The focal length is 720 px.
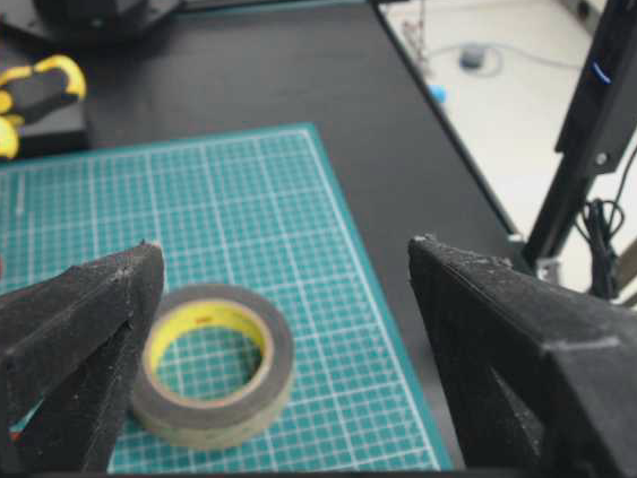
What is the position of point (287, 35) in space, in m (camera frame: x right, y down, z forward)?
(-0.034, -0.225, 0.791)

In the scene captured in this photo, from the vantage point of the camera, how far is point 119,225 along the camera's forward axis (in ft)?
1.930

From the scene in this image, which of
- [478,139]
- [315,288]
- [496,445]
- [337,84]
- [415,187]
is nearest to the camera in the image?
[496,445]

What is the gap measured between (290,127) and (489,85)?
1.559m

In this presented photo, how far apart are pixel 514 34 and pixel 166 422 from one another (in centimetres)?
213.3

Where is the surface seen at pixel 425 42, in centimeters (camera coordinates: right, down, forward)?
(33.7, -61.7, 225.2)

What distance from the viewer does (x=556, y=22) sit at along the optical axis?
2363 millimetres

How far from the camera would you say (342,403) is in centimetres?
48.8

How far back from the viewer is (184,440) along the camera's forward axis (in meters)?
0.453

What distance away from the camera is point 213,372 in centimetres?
50.0

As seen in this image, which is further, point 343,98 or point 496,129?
point 496,129

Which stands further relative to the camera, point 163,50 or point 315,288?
point 163,50

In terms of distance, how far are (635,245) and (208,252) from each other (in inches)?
17.12

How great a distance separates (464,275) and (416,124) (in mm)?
589

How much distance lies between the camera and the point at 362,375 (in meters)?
0.504

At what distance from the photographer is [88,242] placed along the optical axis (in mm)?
574

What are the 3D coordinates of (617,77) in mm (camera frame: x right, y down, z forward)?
(176, -96, 426)

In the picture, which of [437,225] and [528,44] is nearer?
[437,225]

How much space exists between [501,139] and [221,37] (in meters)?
1.313

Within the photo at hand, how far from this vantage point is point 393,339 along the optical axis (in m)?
0.527

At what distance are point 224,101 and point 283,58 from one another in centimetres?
9.6

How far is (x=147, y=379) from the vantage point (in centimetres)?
46.5

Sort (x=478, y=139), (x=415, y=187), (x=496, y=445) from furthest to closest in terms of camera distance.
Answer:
(x=478, y=139), (x=415, y=187), (x=496, y=445)
